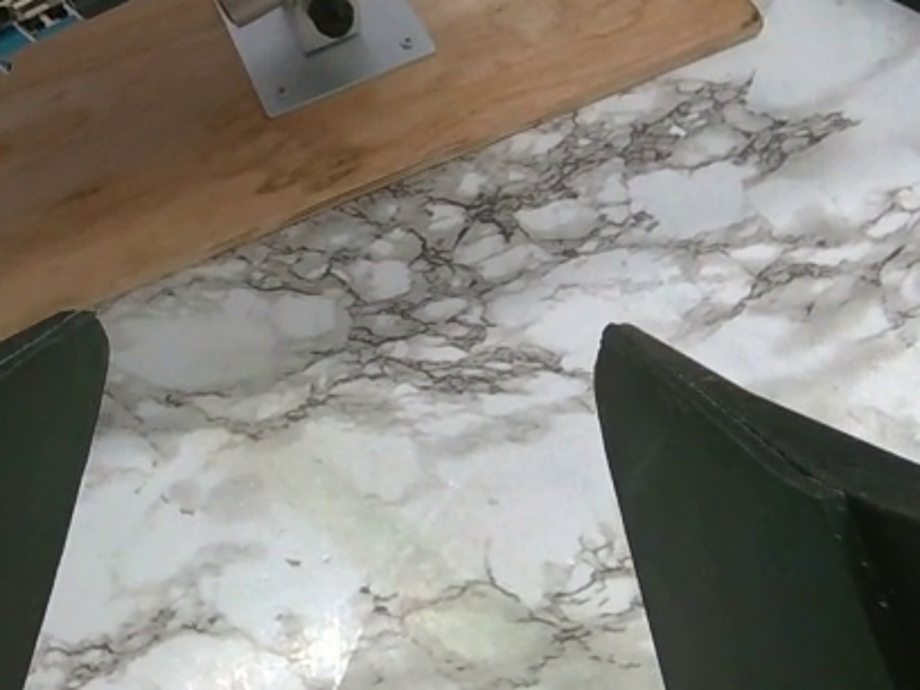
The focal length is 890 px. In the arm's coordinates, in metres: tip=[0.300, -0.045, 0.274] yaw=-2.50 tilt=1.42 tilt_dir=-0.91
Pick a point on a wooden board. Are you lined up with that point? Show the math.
Wooden board: at (122, 158)
Going straight down, the gripper lands at: (416, 600)
Gap right in the picture ≈ -0.151 m
Gap up in the picture ≈ 0.224 m
Picture right, in the arm's axes = (cos(yaw), sin(yaw)) = (cos(-2.50), sin(-2.50)) = (-0.801, -0.598)
Picture up, in the arm's axes = (-sin(yaw), cos(yaw)) = (0.598, -0.801)
Move = gap right × picture right + gap up × picture up = -0.151 × (-0.801, -0.598) + 0.224 × (0.598, -0.801) = (0.255, -0.089) m
Goal = tip + move = (0.300, -0.045) + (0.255, -0.089) = (0.555, -0.134) m
Distance to move = √(0.255² + (-0.089)²) = 0.270 m
Lined up (within 0.02 m)? 0.270 ≥ 0.02, so no
